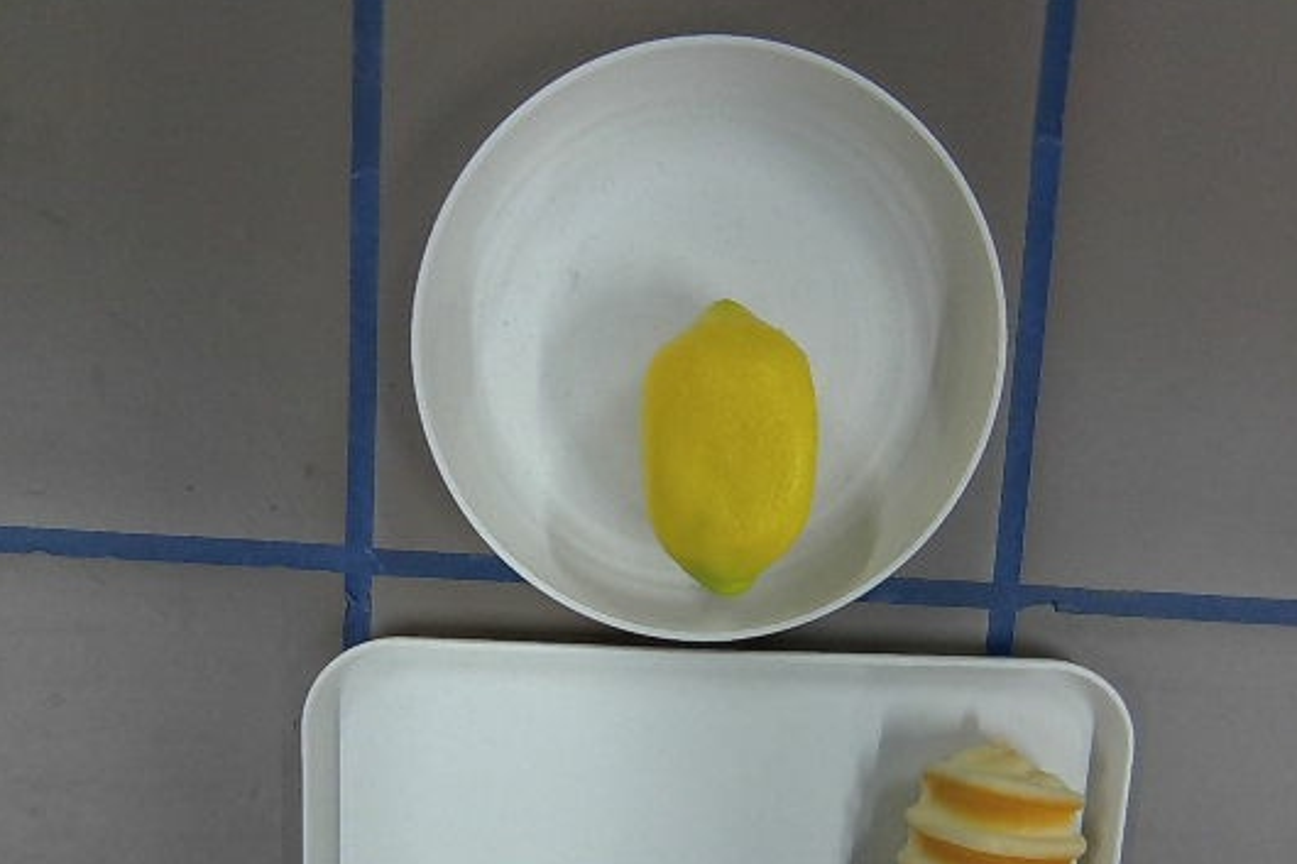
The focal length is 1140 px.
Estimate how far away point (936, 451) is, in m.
0.39
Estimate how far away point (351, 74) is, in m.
0.39
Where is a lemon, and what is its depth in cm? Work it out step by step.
Pixel: (732, 444)
Edges: (730, 302), (730, 595)
Apparent size = 595 − 302 = 293 px
True size ≈ 9.8 cm
Depth = focal length × true size / apparent size = 1140 × 9.8 / 293 = 38.1 cm
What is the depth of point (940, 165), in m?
0.37
